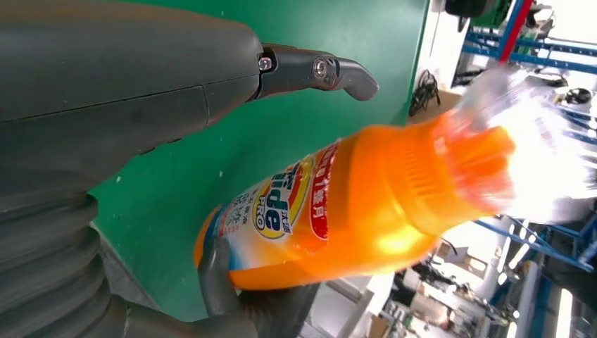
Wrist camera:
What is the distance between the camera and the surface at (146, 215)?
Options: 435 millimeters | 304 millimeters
304 millimeters
